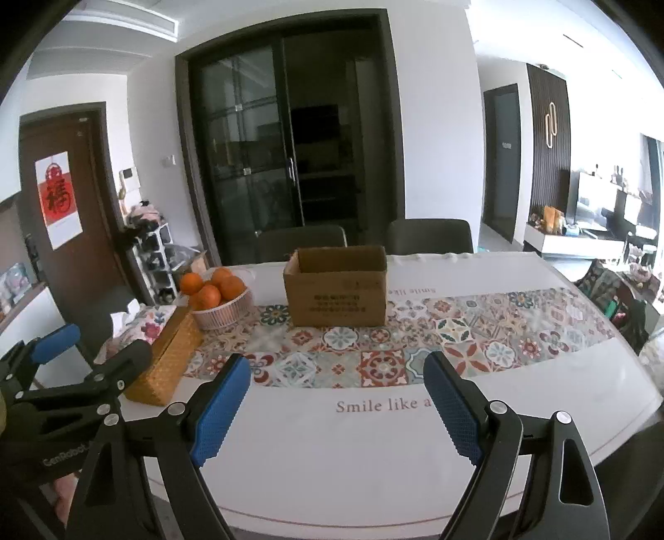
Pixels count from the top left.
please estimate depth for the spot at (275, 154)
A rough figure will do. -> 1.6m
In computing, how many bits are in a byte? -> Eight bits
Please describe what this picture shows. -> Black gripper arms with blue pads reach over a dining table with a patterned strip, a cardboard box and a basket of oranges, in a home with a dark sliding door behind.
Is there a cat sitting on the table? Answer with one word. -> No
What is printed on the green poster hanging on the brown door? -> The poster is red and white, with a Chinese character.
